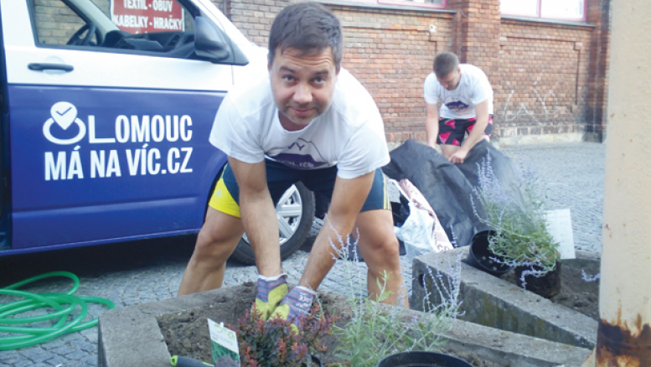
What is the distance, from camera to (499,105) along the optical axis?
12.5 meters

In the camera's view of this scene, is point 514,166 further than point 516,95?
No

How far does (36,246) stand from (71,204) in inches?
12.1

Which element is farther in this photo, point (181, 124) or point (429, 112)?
point (429, 112)

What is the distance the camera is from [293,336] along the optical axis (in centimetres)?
163

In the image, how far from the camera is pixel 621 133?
1.28 metres

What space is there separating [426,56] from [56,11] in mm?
7733

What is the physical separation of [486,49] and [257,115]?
32.5ft

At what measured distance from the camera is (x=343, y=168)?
2.44m

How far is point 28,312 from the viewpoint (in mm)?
3546

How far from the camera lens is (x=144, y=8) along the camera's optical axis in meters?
8.30

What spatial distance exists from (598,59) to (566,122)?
1532 mm

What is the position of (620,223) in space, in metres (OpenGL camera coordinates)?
(0.61, -0.08, -1.30)

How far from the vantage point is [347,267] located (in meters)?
2.05

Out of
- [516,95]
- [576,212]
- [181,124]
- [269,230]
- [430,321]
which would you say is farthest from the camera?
[516,95]

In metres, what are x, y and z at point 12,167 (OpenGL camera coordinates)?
(-1.70, 0.08, -3.43)

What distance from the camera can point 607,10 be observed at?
13590 millimetres

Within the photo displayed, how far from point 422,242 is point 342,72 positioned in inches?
84.2

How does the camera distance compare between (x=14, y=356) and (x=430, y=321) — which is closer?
(x=430, y=321)

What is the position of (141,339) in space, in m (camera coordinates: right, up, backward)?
(-0.64, -0.54, -2.18)

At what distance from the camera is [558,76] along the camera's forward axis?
534 inches

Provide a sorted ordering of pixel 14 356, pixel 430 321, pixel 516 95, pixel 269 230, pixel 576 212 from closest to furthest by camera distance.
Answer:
pixel 430 321 → pixel 269 230 → pixel 14 356 → pixel 576 212 → pixel 516 95

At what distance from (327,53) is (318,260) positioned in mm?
772
